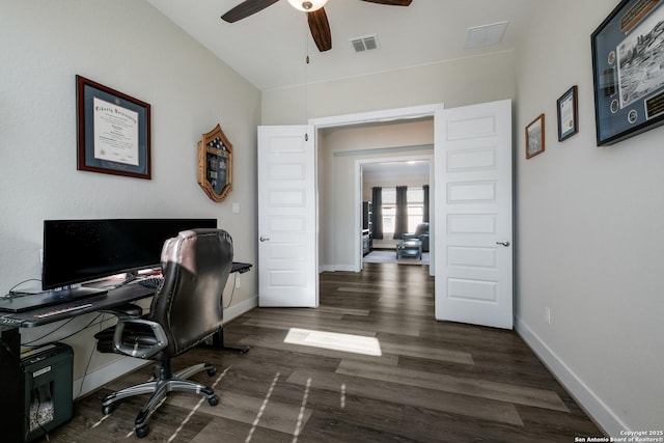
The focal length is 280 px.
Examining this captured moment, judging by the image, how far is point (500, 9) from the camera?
7.90 feet

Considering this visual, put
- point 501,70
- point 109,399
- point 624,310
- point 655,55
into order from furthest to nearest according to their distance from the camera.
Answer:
point 501,70, point 109,399, point 624,310, point 655,55

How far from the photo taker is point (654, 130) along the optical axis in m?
1.20

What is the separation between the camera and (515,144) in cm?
295

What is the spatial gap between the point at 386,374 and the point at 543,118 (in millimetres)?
2381

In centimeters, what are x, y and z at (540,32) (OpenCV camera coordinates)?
(174, -158, 235)

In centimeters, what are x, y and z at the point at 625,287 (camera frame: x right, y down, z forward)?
(144, 33, 138)

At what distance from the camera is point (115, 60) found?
2084 mm

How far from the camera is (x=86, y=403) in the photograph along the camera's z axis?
180 centimetres

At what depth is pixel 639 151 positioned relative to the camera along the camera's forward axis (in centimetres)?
129

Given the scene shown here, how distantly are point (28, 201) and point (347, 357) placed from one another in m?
2.37

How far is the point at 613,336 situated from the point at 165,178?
3.25 metres

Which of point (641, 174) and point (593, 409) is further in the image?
point (593, 409)

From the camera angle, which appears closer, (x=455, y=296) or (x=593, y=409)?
(x=593, y=409)

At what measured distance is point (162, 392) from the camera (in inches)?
67.6

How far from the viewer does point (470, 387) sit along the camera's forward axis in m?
1.91

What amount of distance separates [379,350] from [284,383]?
896 millimetres

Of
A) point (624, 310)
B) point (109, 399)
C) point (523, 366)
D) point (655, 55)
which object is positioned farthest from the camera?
point (523, 366)

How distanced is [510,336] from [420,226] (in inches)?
263

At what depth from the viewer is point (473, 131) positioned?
2.95 metres

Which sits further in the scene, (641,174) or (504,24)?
(504,24)

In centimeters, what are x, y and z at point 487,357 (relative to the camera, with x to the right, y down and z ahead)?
(128, 112, 233)

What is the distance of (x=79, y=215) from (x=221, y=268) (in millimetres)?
1035
